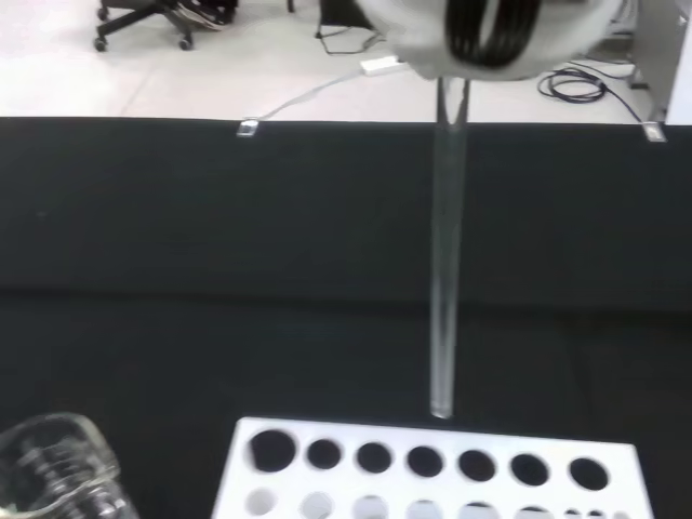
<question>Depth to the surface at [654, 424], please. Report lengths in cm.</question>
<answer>~48.9 cm</answer>
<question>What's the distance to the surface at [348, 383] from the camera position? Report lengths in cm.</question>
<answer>~52.7 cm</answer>
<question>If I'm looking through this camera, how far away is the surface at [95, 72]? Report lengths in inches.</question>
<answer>~107.2 in</answer>
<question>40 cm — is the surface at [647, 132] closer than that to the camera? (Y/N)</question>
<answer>N</answer>
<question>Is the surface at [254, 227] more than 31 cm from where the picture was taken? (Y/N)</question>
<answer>Y</answer>
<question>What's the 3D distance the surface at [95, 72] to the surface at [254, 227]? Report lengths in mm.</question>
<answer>~2355 mm</answer>
